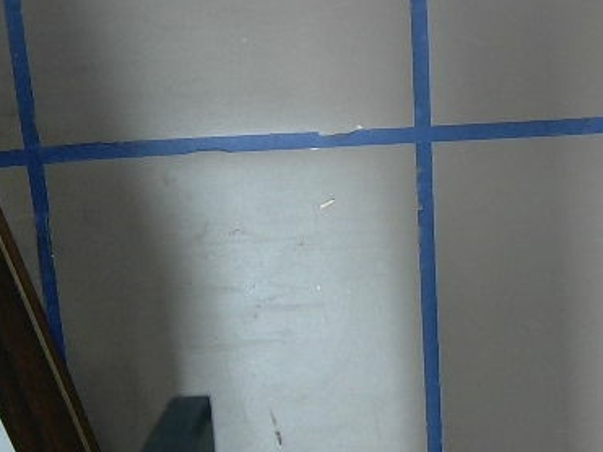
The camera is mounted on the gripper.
- Tell me the distance between the camera and the spot at 44,308. (in m) Tell me briefly.
- The depth at the spot at 44,308 is 0.494 m.
- Is distance camera to the spot at 348,223 smaller than 0.2 m? Reply YES or NO.
- NO
- Estimate how far from the lens the spot at 462,59 is. (in m) Use a full sentence.
- The range from the camera to the spot at 462,59 is 0.440 m.
